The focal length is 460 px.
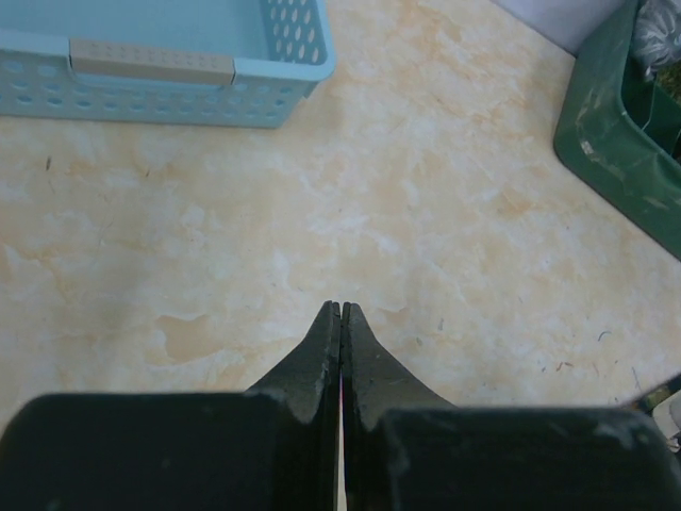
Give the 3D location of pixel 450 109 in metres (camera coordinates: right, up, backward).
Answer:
(0.105, 0.139, -0.437)

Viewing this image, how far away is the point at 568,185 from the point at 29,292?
0.478m

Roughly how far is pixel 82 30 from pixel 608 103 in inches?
17.21

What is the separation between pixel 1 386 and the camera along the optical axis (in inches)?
9.26

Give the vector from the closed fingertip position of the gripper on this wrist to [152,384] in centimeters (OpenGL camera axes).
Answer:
(-10.9, -5.5, -11.5)

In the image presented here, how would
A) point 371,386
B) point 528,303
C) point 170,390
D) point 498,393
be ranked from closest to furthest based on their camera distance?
point 371,386, point 170,390, point 498,393, point 528,303

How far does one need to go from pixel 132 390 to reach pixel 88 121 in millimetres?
171

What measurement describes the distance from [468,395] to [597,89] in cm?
32.8

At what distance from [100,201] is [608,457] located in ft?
0.999

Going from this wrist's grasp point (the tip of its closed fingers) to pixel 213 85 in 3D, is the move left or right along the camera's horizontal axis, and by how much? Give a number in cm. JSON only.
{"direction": "left", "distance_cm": 7.2}

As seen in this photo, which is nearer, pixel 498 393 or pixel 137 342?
pixel 137 342

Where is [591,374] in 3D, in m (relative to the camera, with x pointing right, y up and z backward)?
(0.226, -0.107, -0.411)

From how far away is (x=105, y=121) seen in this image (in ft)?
0.975

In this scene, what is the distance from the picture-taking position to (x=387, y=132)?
0.395 metres

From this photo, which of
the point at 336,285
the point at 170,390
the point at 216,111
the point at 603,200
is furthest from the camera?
the point at 603,200

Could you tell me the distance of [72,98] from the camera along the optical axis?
0.265m

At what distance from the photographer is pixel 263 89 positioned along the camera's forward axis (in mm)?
289

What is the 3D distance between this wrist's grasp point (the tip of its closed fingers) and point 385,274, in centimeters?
20.6

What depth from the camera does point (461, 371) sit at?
0.355 m

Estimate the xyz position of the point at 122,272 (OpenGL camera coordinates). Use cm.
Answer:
(-13.1, -1.0, -27.6)

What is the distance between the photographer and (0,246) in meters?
0.253

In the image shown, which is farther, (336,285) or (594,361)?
(594,361)

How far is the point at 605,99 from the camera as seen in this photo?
425 mm

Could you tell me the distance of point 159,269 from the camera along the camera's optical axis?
0.285 metres

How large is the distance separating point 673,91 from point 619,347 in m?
0.285

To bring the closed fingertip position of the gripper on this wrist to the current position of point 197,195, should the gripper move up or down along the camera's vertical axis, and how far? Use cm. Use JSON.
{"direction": "up", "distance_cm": 6.0}

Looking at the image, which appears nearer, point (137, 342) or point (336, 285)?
point (137, 342)
